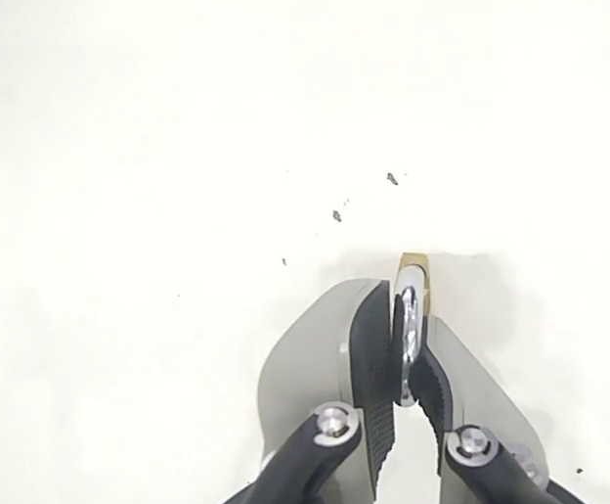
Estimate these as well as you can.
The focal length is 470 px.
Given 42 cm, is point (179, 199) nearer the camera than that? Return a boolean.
True
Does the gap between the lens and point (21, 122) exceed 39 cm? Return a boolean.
False
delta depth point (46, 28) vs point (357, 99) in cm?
by 2.9 cm
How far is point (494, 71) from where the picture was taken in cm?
16.0 cm or so.
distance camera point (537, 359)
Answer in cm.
Looks like 15.6 cm.
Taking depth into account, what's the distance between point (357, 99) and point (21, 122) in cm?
Somewhere around 12.8 cm.
